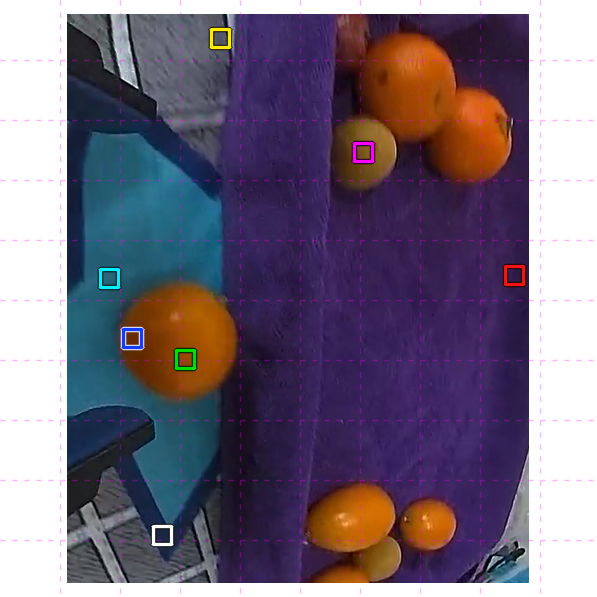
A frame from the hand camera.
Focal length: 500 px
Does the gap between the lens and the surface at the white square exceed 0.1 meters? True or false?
True
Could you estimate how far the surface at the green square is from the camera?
0.130 meters
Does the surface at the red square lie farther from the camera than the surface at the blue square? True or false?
True
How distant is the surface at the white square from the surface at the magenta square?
0.157 meters
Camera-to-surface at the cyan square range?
0.137 meters
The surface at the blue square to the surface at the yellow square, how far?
0.096 meters
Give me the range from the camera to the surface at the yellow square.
0.140 meters
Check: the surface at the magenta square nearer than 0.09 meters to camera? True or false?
False
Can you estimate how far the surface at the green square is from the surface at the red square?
0.221 meters
